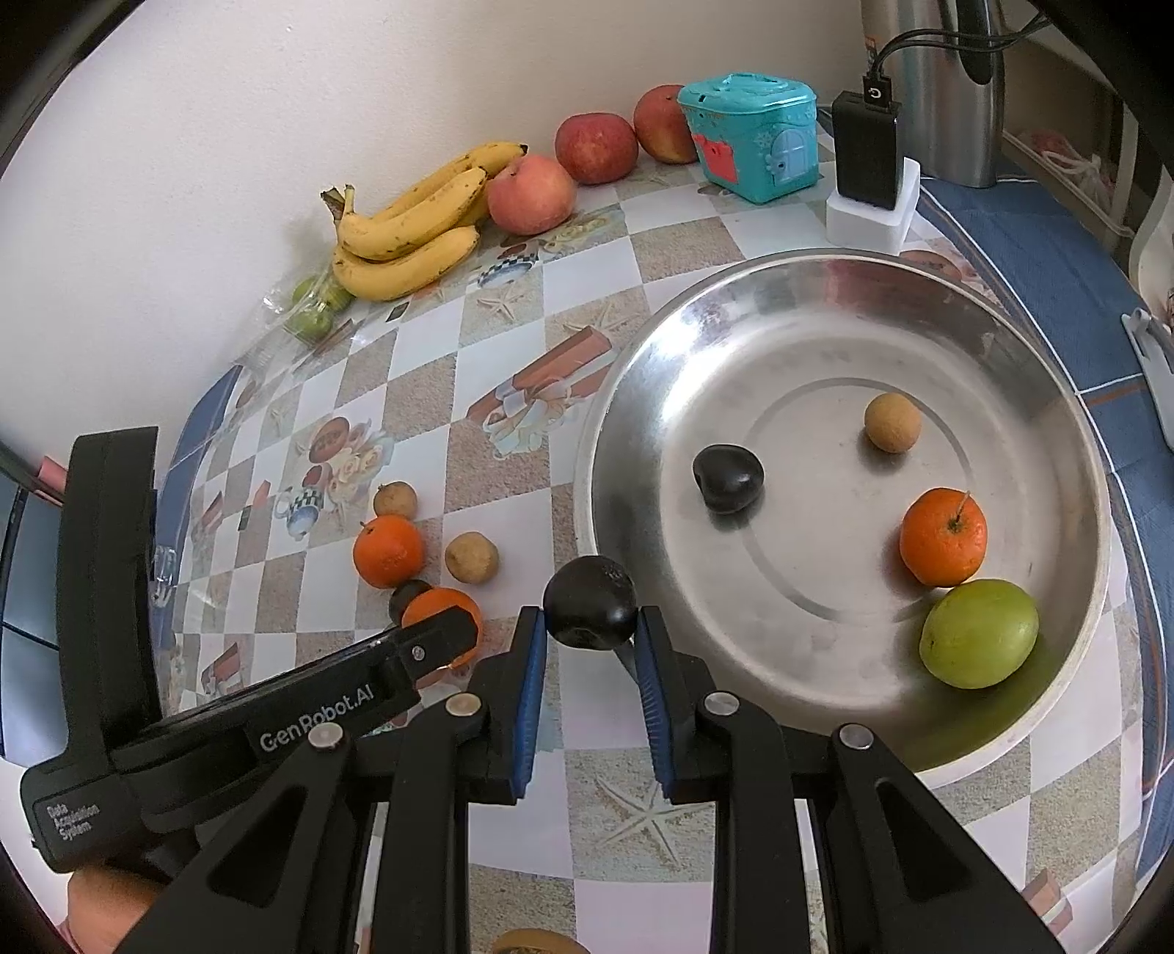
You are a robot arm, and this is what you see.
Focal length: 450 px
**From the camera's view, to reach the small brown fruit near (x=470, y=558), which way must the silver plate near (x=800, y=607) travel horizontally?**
left

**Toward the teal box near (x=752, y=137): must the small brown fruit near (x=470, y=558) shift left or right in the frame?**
right

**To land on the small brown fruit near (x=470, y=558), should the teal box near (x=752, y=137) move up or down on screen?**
down

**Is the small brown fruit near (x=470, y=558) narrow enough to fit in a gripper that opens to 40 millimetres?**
Yes.

